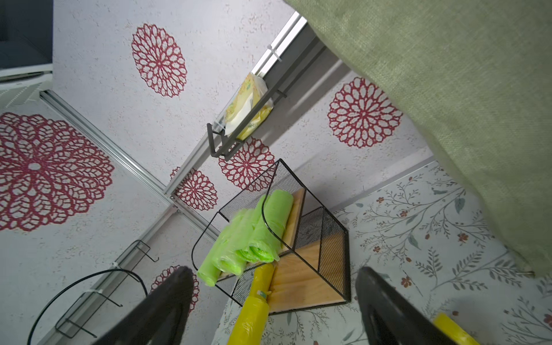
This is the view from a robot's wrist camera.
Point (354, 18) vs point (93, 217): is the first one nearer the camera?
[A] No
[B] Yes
[B] Yes

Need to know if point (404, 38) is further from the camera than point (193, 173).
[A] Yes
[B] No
[B] No

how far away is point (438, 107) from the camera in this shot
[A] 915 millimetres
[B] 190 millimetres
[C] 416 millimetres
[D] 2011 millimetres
[B] 190 millimetres

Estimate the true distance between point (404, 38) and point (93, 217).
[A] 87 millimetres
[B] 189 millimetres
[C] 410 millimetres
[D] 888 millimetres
[D] 888 millimetres

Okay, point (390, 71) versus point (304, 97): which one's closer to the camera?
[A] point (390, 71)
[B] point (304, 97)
[A] point (390, 71)

